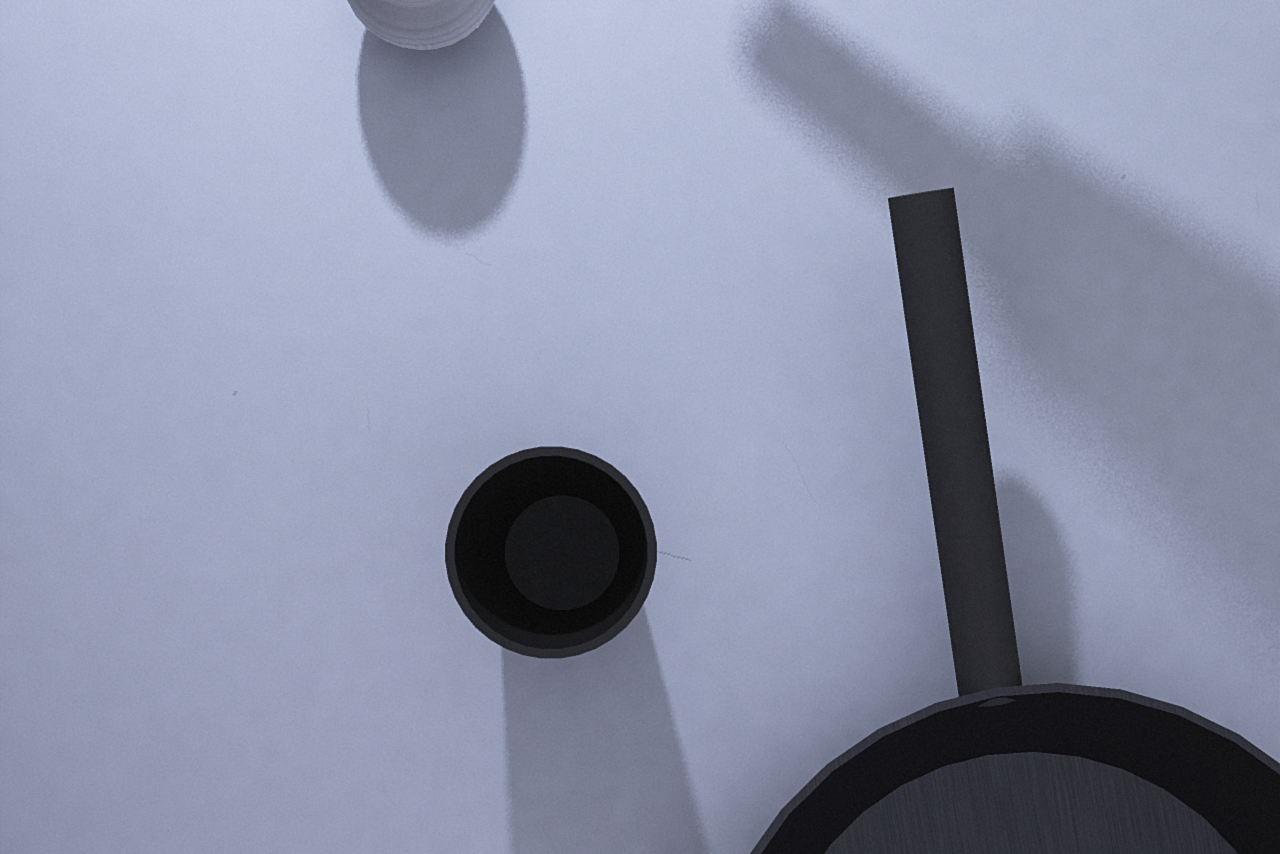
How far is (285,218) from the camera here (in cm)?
67.8

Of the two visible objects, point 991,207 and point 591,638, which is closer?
point 591,638

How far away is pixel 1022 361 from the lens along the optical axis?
67.4cm

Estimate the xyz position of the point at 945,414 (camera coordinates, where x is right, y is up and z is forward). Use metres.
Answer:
(0.100, 0.004, 0.611)

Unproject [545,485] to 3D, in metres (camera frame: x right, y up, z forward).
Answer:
(-0.033, -0.020, 0.643)

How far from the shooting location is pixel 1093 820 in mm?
658

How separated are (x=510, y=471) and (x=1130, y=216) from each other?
0.251 m

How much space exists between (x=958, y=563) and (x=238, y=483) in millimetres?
257

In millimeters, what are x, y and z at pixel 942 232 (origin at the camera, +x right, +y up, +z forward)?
(98, 63, 604)

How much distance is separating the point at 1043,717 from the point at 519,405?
21.4 centimetres

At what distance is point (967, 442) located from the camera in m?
0.611

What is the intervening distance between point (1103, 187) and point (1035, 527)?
127 millimetres

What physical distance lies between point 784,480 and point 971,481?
0.081 m

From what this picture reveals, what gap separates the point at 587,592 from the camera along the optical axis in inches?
26.15

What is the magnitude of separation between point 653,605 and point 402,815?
11.6 centimetres

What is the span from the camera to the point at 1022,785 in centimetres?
65.9

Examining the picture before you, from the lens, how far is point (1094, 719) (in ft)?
2.083

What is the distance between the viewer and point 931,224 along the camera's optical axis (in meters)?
0.603

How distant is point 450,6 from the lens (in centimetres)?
63.7
